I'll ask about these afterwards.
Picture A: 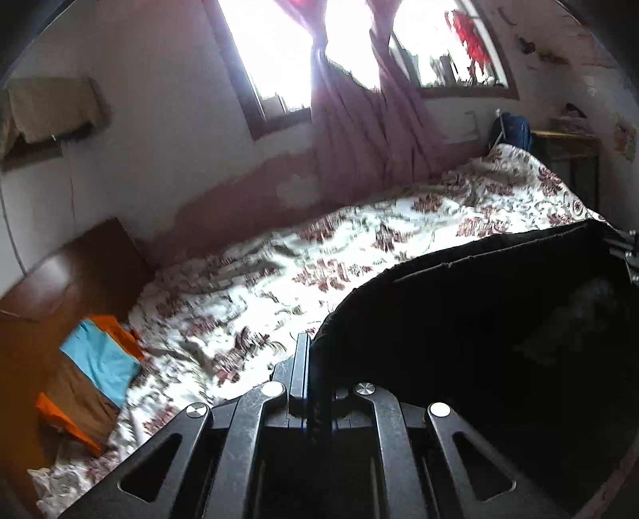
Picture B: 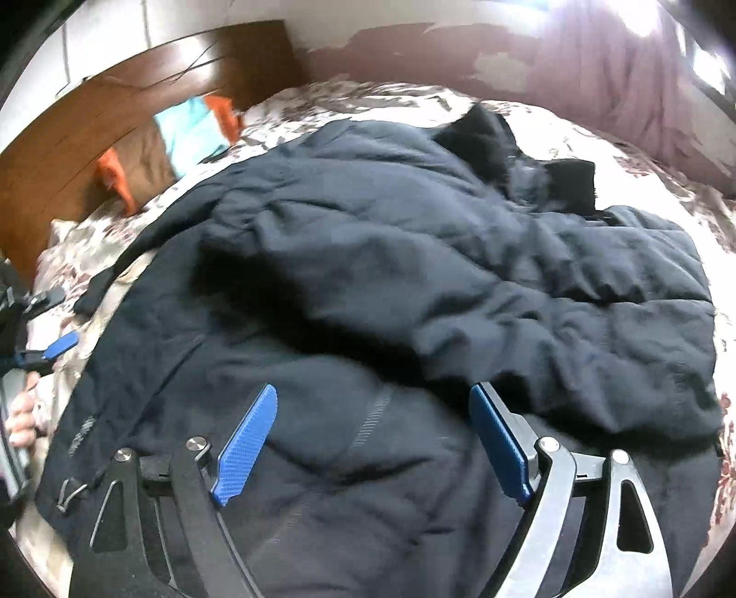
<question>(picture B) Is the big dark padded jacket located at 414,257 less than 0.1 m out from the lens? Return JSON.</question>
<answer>{"value": false}</answer>
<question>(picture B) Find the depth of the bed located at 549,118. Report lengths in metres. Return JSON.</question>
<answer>{"value_m": 0.488}</answer>
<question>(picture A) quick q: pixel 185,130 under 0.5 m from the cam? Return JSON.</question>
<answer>{"value": false}</answer>
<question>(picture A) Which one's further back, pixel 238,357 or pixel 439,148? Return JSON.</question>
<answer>{"value": "pixel 439,148"}</answer>
